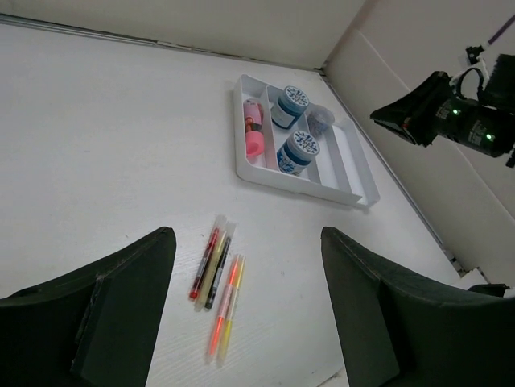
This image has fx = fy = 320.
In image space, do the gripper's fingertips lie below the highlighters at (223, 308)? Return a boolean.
false
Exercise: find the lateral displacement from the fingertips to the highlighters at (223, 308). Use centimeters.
left by 4.2
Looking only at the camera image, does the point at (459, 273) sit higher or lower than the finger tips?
lower
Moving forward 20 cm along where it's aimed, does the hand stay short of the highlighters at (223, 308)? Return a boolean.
false
